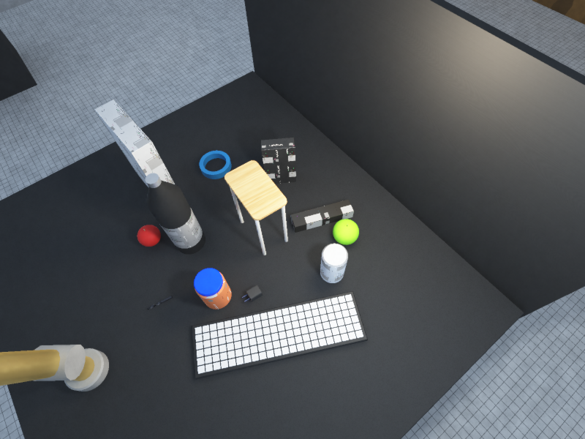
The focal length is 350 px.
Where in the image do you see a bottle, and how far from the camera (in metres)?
(174, 214), 0.855 metres

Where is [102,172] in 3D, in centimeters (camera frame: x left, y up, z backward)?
(64.1, 15.9, -119.9)

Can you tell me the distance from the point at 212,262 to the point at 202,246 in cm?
5.9

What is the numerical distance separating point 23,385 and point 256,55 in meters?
1.266

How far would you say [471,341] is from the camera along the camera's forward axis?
35.15 inches

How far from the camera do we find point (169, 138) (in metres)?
1.266

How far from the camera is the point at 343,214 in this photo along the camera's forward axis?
1048mm

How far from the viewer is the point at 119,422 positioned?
82.7cm

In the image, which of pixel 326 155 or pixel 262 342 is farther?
pixel 326 155

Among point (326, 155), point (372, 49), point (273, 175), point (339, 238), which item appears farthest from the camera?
point (326, 155)

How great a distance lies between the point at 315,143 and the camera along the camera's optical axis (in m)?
1.234

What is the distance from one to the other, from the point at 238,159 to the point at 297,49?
40.0 centimetres

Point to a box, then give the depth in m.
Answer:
(322, 216), 1.046 m

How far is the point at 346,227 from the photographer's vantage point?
0.988m

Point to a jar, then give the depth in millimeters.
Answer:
(212, 288), 858 millimeters

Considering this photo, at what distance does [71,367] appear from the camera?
0.753 meters

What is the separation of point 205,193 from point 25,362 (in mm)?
638

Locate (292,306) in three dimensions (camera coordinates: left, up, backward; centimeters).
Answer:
(-0.1, -23.0, -93.3)

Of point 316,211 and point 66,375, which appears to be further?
point 316,211

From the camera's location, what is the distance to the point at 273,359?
87.2 cm
